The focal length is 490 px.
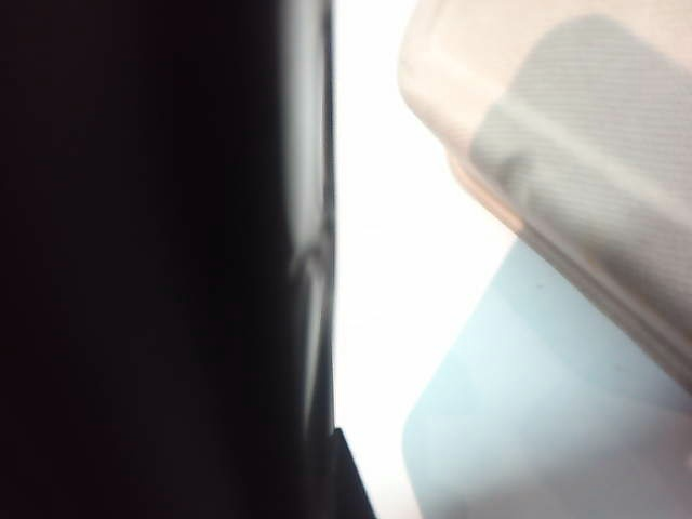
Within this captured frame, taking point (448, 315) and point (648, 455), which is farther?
point (448, 315)

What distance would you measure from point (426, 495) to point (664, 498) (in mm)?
81

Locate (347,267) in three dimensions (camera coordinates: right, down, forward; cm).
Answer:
(-0.2, 0.5, 24.7)

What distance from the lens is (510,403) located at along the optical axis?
161mm

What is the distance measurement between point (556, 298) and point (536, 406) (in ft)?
0.112

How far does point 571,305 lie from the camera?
0.499 ft

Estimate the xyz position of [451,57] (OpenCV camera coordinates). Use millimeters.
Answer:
(29, -58, 144)

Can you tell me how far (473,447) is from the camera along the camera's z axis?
169 millimetres

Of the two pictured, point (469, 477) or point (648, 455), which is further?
point (469, 477)

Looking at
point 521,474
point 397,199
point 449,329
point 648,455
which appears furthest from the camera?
point 397,199

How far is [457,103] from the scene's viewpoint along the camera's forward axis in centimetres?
14.0

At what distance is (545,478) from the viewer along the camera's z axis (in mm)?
148

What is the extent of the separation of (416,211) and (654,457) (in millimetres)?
124

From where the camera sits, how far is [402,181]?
0.227m

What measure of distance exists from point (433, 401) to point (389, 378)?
2.6 cm

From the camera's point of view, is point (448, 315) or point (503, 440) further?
point (448, 315)

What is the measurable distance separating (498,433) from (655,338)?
0.059 metres

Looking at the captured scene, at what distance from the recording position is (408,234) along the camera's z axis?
0.712ft

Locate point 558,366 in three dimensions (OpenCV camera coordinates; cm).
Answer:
(6.3, 3.3, 15.2)

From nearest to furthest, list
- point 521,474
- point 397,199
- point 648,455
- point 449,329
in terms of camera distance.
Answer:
point 648,455 < point 521,474 < point 449,329 < point 397,199

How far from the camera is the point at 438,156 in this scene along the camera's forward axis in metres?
0.212

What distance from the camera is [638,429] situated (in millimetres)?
131

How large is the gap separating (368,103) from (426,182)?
7.3 cm
